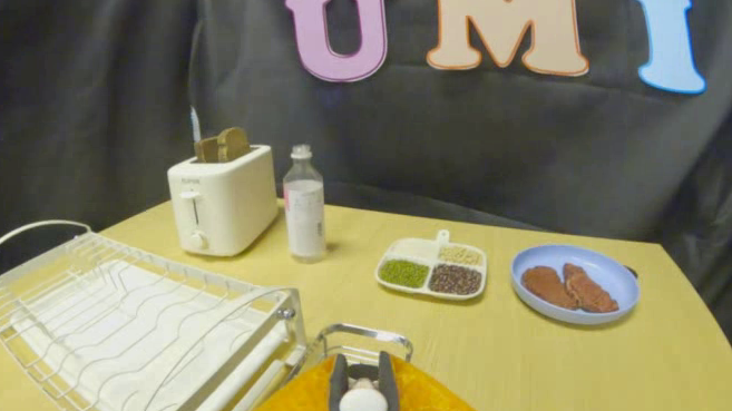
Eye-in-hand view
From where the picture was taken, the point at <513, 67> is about 698 millimetres away.
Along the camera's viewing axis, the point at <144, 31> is 811 millimetres out.
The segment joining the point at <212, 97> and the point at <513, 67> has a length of 873 millimetres.
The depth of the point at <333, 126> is 919 millimetres.
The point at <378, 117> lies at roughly 864 millimetres from the camera.
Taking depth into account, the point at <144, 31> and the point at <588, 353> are 1297 millimetres apart.
